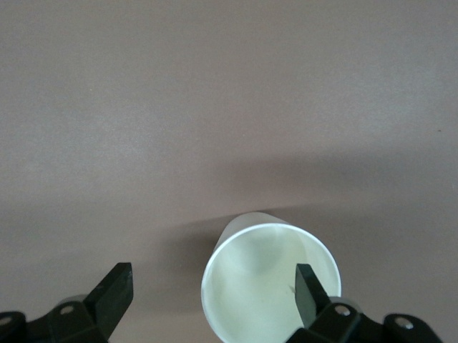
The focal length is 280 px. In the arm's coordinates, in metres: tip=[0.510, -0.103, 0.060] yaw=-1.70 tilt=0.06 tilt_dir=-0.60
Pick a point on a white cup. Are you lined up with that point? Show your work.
White cup: pixel (248, 303)
Going straight down, the gripper lands at: (213, 279)
Offset right in the image ≈ 0.022 m
Offset up in the image ≈ -0.033 m
Image right, in the arm's axes = (cos(yaw), sin(yaw)) = (cos(-1.70), sin(-1.70)) = (-0.129, -0.992)
Image up, in the arm's axes = (-sin(yaw), cos(yaw)) = (0.992, -0.129)
Move = offset right × image right + offset up × image up = 0.022 × (-0.129, -0.992) + (-0.033) × (0.992, -0.129) = (-0.036, -0.018) m
New position = tip + move = (0.510, -0.103) + (-0.036, -0.018) = (0.474, -0.121) m
Length of the move = √((-0.036)² + (-0.018)²) = 0.040 m
Lined up (within 0.02 m)? 0.040 ≥ 0.02, so no
